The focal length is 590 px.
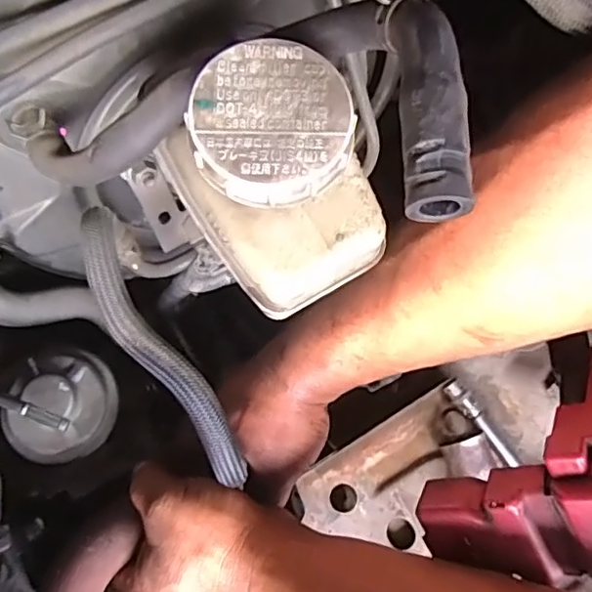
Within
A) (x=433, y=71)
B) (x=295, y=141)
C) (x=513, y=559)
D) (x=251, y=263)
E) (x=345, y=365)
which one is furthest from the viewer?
(x=345, y=365)

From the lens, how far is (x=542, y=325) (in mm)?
267

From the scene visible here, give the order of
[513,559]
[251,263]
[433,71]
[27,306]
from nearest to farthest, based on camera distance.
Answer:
[433,71]
[251,263]
[513,559]
[27,306]

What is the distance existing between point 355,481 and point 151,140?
301mm

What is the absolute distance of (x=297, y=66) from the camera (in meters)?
0.197

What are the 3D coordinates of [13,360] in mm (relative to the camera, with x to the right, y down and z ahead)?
(-205, 47, 429)

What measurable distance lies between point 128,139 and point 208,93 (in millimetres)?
48

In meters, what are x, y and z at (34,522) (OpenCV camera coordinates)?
(-0.173, 0.150, 0.392)

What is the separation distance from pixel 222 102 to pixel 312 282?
75mm

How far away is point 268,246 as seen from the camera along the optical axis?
8.62 inches

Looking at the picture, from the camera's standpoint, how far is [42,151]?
0.244 metres

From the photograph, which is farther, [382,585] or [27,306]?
[27,306]

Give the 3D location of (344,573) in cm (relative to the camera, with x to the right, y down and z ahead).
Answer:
(2.4, 13.8, 29.4)

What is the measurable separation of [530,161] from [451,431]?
275 millimetres

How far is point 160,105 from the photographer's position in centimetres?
22.0

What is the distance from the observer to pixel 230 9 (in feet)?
0.913

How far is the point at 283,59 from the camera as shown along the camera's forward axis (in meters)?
0.198

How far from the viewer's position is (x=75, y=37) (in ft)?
0.753

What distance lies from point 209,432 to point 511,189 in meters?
0.169

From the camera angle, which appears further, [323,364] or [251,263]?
[323,364]

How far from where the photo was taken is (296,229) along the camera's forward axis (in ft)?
0.720

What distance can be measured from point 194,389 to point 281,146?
12.7 centimetres
